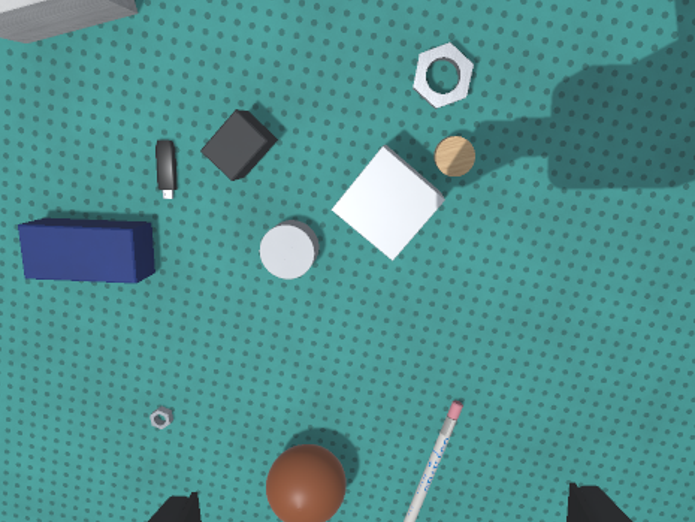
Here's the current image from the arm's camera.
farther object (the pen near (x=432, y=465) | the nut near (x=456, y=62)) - the pen
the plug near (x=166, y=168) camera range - 467 mm
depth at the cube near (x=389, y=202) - 406 mm
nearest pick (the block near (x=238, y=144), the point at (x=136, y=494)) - the block near (x=238, y=144)
